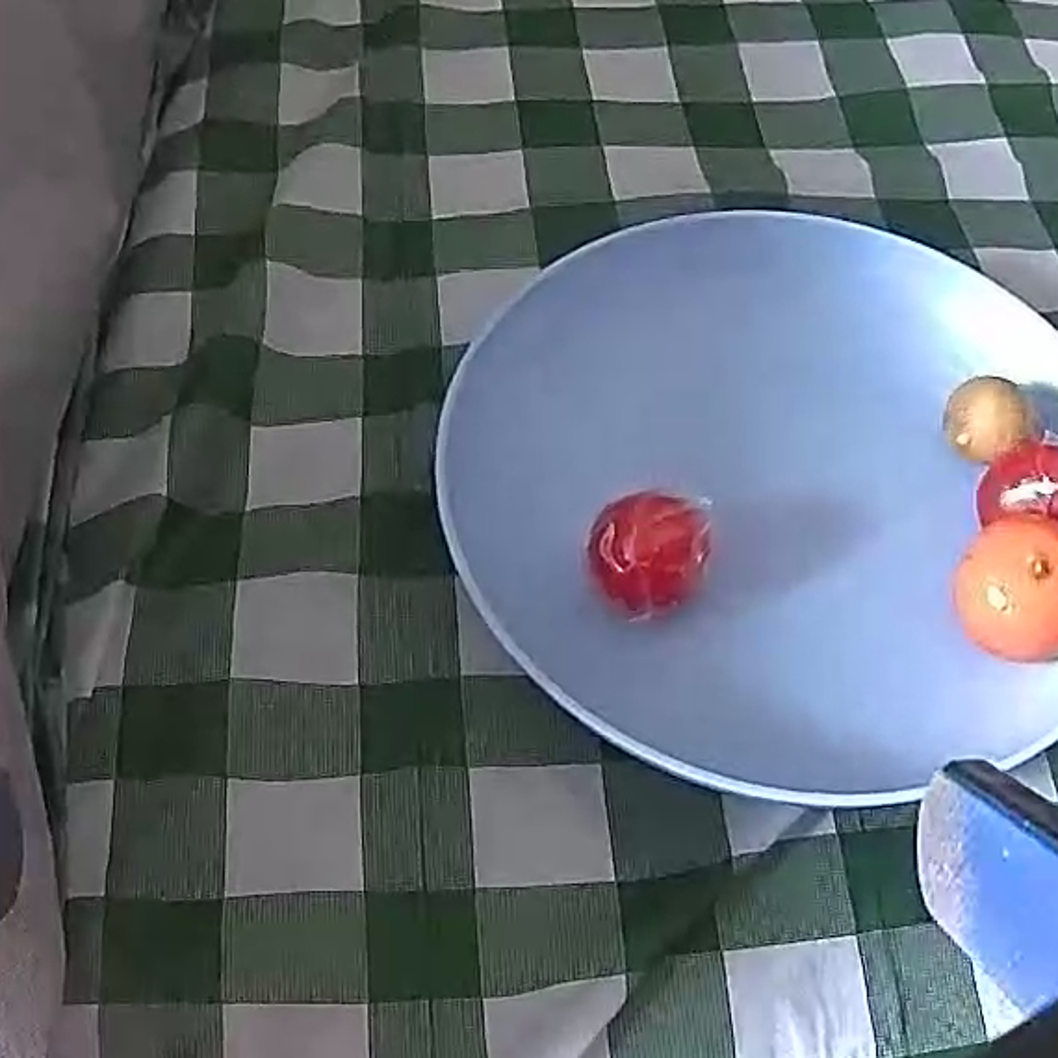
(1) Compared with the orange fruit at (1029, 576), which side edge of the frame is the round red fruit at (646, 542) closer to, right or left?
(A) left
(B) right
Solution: A
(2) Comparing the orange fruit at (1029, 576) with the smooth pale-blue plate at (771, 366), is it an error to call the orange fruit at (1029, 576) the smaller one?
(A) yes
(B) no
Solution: B
